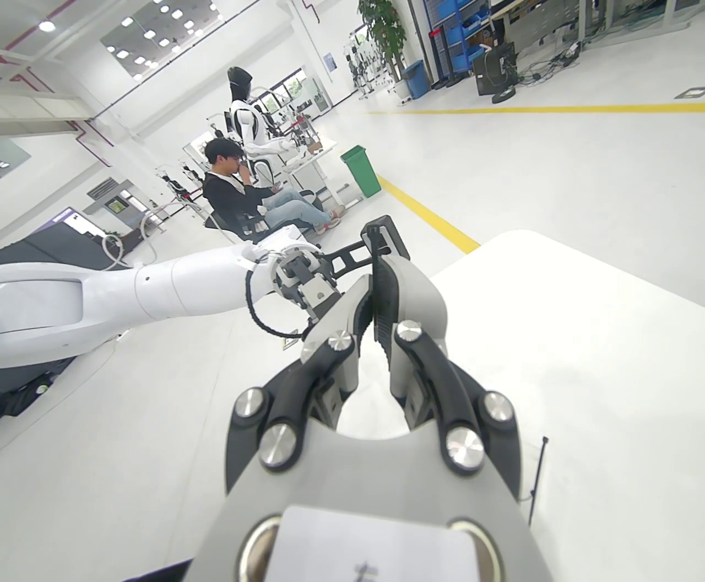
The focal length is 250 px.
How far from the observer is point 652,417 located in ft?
0.814

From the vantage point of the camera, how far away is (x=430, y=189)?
2.167 metres

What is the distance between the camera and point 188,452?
56.22 inches

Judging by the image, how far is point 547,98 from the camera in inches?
92.51

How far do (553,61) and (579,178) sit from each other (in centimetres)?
233.8

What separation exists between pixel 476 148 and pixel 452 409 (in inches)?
106.35

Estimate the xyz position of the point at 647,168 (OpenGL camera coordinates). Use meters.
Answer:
(1.444, 0.546, -1.292)

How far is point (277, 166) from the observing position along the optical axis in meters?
2.518

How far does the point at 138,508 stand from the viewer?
4.313 feet

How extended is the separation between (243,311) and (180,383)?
69.1cm

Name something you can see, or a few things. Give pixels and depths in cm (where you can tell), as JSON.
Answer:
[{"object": "zip tie", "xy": [372, 234]}, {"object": "table", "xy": [551, 331], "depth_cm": 34.7}]

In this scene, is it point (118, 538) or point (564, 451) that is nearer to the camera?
point (564, 451)

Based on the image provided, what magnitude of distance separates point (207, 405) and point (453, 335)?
1.885m

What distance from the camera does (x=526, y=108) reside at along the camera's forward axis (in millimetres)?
2401

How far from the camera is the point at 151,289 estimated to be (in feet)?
1.092

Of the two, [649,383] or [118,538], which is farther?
[118,538]

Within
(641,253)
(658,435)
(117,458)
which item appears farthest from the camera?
(117,458)

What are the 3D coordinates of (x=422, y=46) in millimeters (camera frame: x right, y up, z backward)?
(770, 3590, -3902)
